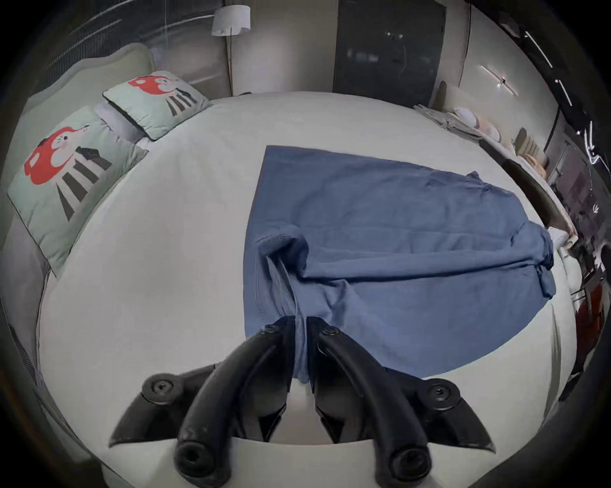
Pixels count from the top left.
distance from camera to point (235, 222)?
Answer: Close to 19.3 cm.
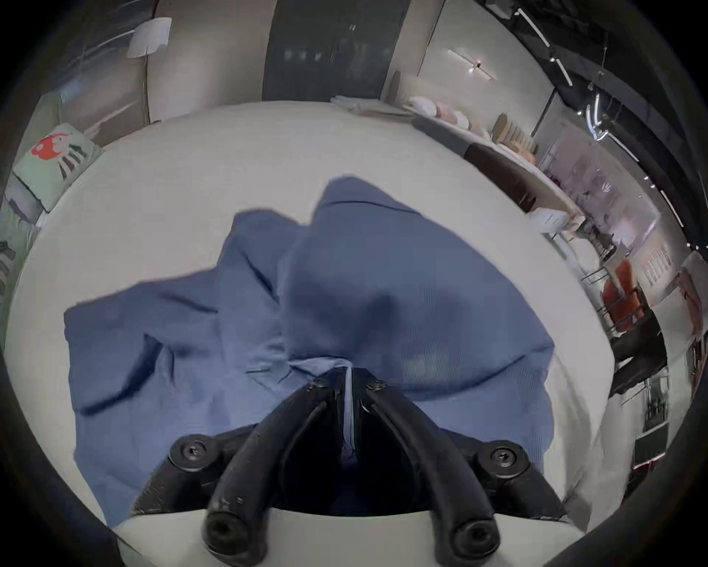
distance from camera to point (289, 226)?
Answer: Close to 18.9 cm.
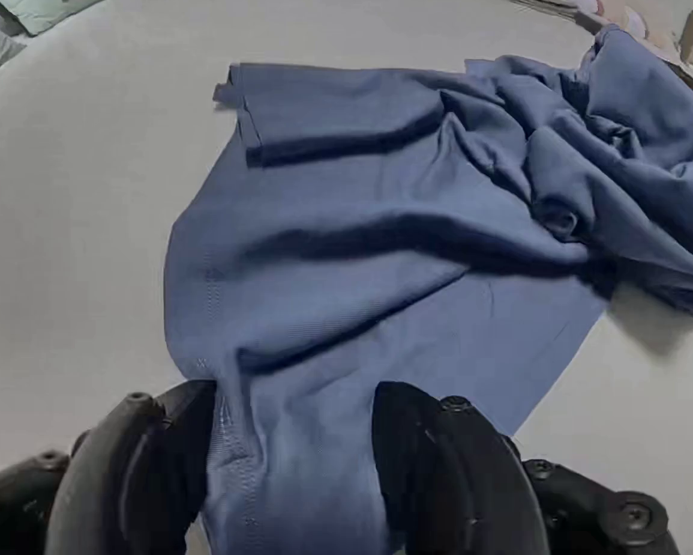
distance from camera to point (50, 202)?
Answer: Close to 14.5 cm.
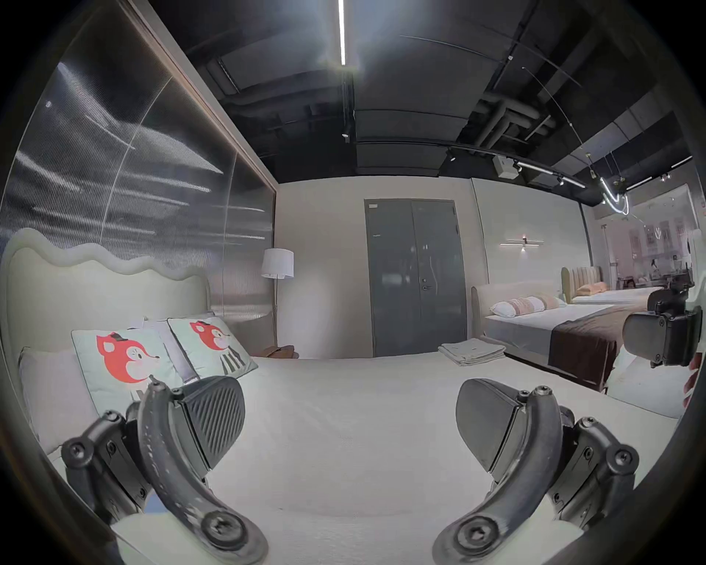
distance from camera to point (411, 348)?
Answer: Close to 279.1 cm.
